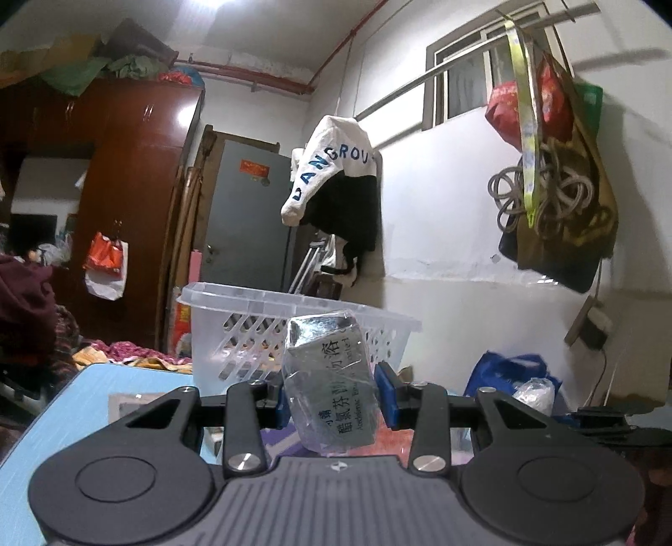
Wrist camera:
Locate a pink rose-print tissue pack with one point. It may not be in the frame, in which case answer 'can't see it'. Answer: can't see it
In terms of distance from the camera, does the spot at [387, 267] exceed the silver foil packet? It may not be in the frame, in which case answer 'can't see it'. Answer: yes
